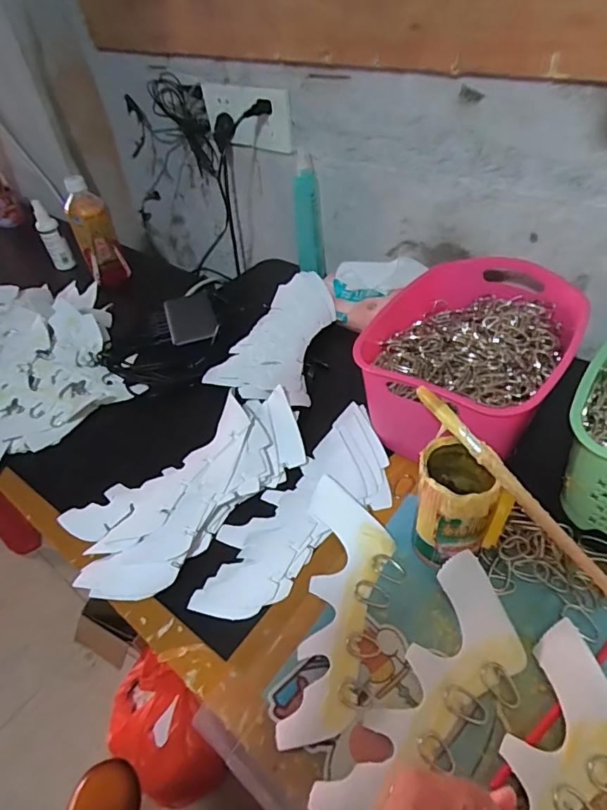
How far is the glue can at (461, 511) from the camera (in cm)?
44.2
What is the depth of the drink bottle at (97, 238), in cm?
85.3
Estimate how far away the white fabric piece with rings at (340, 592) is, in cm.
44.4
